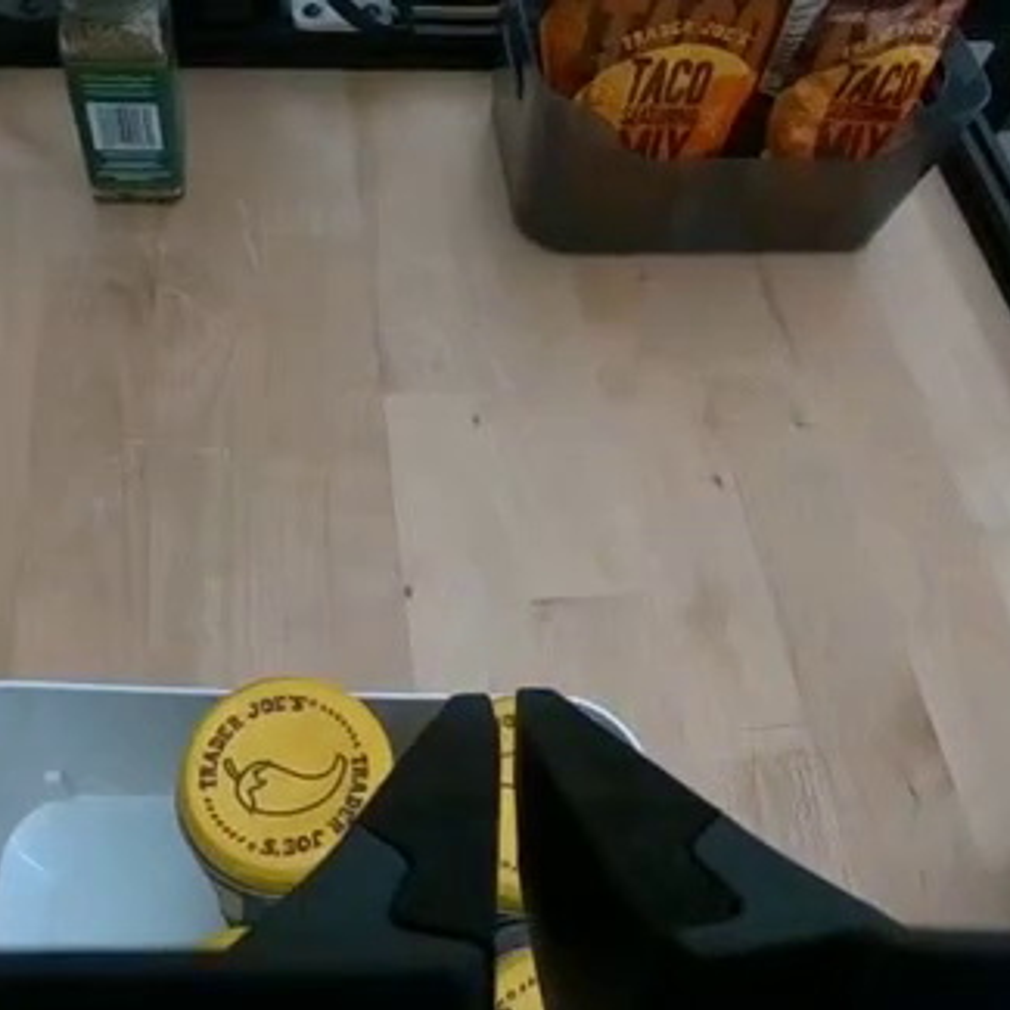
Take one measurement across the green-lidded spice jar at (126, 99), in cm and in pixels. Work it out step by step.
Actual size ≈ 4.3 cm
Opposite edges: (72, 105), (177, 94)
Apparent size = sqrt((177 - 72)^2 + (105 - 94)^2) = 106 px
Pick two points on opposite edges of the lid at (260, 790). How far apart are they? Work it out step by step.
Actual size ≈ 4.8 cm
Opposite edges: (198, 853), (352, 699)
Apparent size = sqrt((352 - 198)^2 + (853 - 699)^2) = 218 px
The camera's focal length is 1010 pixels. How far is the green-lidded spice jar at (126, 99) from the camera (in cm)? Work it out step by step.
Depth = focal length * actual size / apparent size = 1010 * 4.3 / 106 = 41.0 cm
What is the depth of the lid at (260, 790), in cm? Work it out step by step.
Depth = focal length * actual size / apparent size = 1010 * 4.8 / 218 = 22.2 cm
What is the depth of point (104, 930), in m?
0.309
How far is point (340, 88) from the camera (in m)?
0.513
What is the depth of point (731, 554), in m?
0.394
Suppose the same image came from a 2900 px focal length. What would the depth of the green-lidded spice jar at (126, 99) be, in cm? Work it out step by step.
Depth = focal length * actual size / apparent size = 2900 * 4.3 / 106 = 117.6 cm
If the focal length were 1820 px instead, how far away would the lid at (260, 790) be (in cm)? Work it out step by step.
Depth = focal length * actual size / apparent size = 1820 * 4.8 / 218 = 40.1 cm
